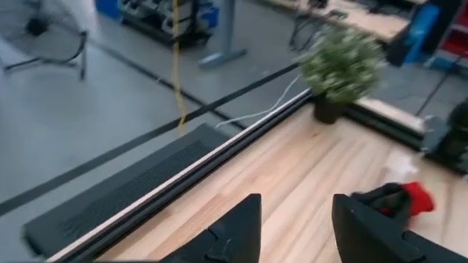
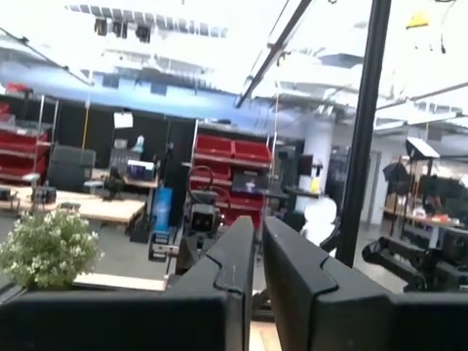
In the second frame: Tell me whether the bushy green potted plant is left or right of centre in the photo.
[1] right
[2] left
[2] left
